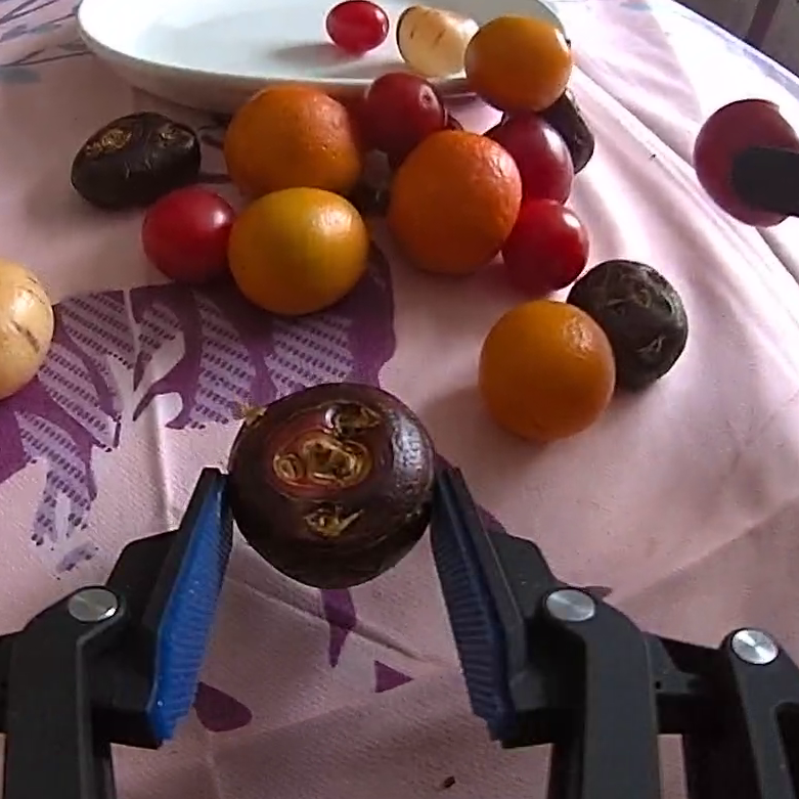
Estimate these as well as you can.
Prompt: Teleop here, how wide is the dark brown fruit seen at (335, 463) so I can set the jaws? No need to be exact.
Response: It measures about 36 millimetres.

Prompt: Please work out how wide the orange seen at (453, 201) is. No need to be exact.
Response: Approximately 38 millimetres.

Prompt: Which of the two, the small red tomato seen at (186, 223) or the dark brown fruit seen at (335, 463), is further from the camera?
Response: The small red tomato sits farther back.

